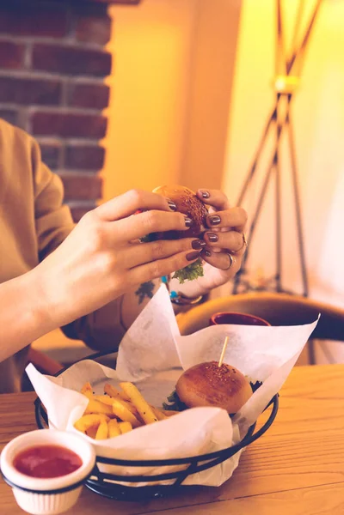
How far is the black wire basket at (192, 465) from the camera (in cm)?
59.1
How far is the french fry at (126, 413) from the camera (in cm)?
63.4
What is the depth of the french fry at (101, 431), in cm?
58.7
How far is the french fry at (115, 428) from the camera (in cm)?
60.5
